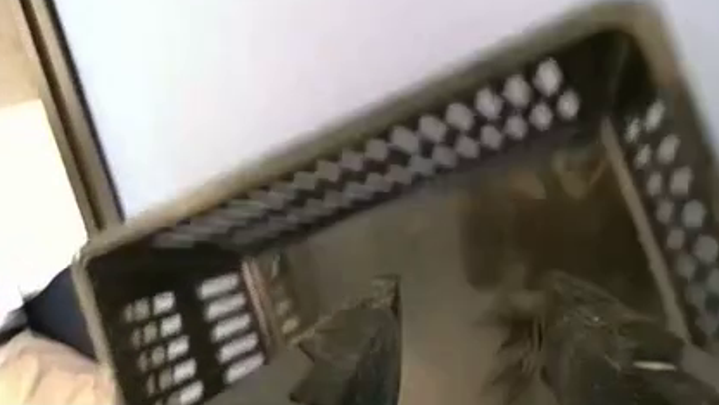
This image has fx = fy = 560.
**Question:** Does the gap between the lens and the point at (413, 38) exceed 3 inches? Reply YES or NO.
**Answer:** YES.

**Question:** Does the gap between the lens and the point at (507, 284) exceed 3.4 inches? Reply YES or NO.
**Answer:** YES.

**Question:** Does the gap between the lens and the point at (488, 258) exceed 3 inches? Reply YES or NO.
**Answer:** YES.

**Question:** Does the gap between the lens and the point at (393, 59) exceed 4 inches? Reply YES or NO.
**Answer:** YES.

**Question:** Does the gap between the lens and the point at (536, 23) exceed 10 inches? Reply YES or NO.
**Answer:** NO.

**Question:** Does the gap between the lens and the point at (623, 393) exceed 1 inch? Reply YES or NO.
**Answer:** YES.

